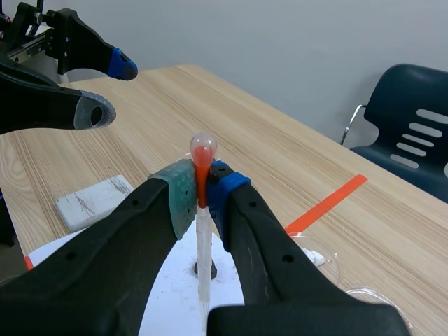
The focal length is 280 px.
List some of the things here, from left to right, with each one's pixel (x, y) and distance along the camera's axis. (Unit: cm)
white eraser block: [79, 210]; 38.1 cm
orange tape strip: [310, 217]; 43.7 cm
clear petri dish: [330, 268]; 36.7 cm
clear petri dish: [365, 294]; 34.4 cm
dark blue plastic chair: [408, 106]; 99.7 cm

